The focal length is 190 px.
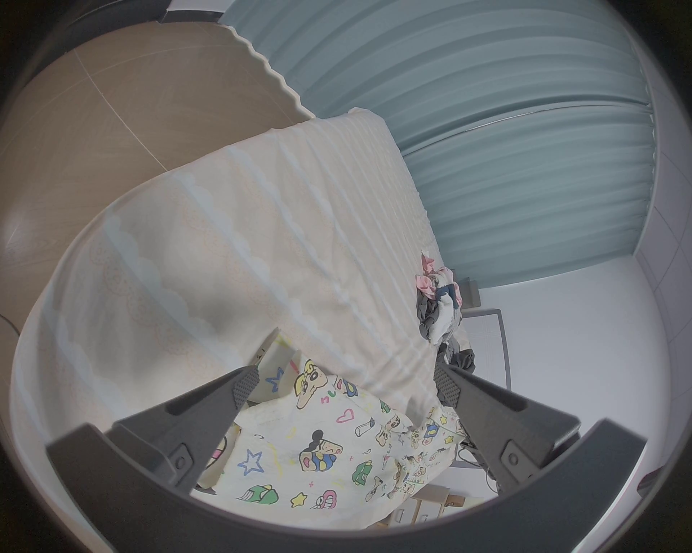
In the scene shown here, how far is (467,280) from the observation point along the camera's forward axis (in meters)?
1.92

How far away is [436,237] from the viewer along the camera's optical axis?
155.5 centimetres

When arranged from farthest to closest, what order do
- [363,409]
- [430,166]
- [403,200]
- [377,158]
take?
[430,166], [403,200], [377,158], [363,409]

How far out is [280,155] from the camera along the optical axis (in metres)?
0.22

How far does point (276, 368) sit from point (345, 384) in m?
0.09

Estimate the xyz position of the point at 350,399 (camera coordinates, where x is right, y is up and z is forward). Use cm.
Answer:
(0.5, -13.6, 18.5)

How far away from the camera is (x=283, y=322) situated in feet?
0.60

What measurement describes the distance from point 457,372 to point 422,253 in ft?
2.52

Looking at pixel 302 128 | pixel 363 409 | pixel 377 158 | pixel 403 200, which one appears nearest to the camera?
pixel 363 409

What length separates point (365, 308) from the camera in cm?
31.3

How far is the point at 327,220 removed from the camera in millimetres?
278

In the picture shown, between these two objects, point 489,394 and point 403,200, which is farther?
point 403,200

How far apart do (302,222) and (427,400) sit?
0.66 metres

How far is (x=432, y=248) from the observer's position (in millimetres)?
1036

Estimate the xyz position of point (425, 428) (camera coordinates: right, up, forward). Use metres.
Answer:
(0.161, -0.307, 0.296)

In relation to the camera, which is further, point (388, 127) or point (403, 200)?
point (388, 127)

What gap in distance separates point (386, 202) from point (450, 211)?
1.13 metres

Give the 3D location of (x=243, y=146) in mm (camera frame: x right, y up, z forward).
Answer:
(-129, 164, 187)

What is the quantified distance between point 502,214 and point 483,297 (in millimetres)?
1029

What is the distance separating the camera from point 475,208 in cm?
123.3

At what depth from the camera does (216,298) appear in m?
0.13

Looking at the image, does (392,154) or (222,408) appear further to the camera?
(392,154)

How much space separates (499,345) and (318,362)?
1959 millimetres
